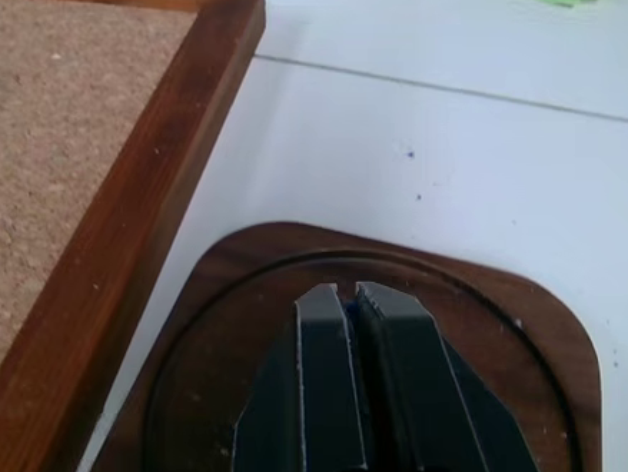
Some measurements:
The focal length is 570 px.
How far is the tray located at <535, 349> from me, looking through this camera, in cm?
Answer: Depth: 12.5 centimeters.
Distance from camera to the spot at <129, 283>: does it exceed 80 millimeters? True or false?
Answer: true
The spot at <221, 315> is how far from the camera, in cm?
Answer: Its depth is about 12.1 centimeters.
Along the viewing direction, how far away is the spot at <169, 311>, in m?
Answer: Somewhere near 0.124 meters.
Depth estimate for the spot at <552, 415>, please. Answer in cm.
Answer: About 11.6 centimeters.
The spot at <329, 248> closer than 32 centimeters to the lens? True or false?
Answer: true
